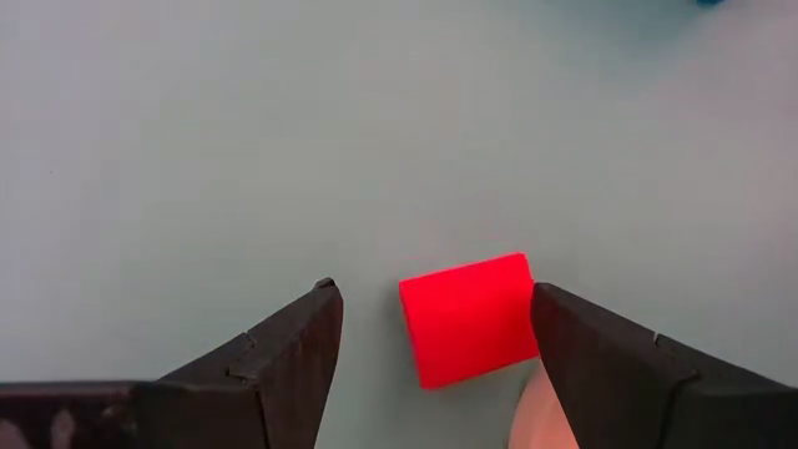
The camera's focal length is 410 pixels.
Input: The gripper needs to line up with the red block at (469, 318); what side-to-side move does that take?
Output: Right 0.8 centimeters
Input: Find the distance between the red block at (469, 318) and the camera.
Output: About 10.9 centimeters
